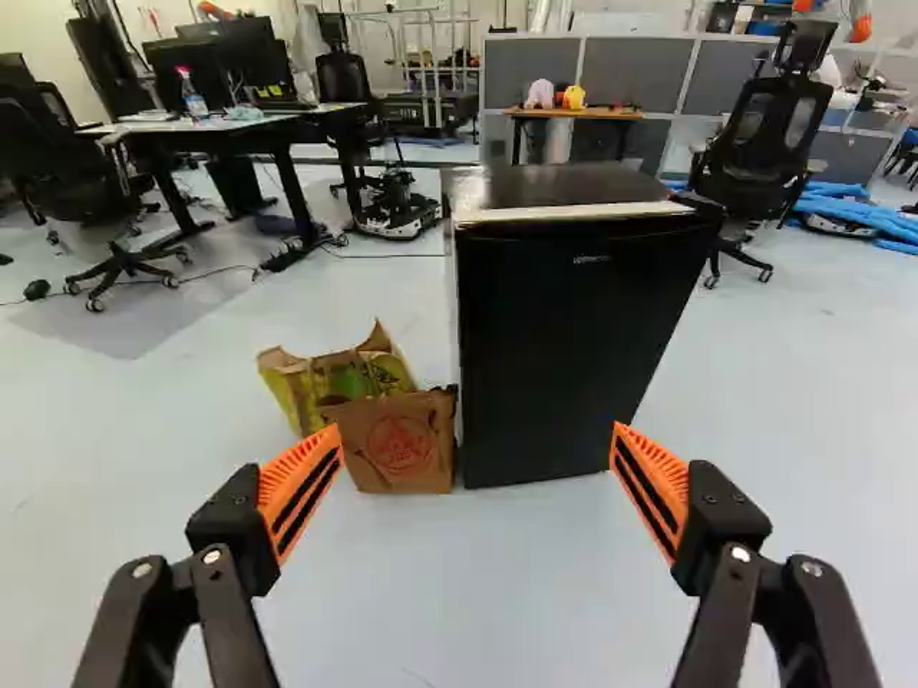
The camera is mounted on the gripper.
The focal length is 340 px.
Prompt: Give your best guess for how wide the small black fridge is. (in meters)
Response: Roughly 0.45m.

Prompt: how long the small black fridge in real life
(in meters)
Response: Roughly 0.82m.

Prompt: Give the depth of the brown paper bag relative to the camera. (in meters)
Response: Roughly 0.94m.

Prompt: Could you figure out which of the small black fridge and the low table is farther away?
Response: The low table.

Prompt: Could you tell me how far apart the low table and the small wheeled machine really are in meters?
Response: Roughly 1.48m.

Prompt: What's the z-distance of the small wheeled machine from the camera in meters?
Response: Roughly 2.45m.

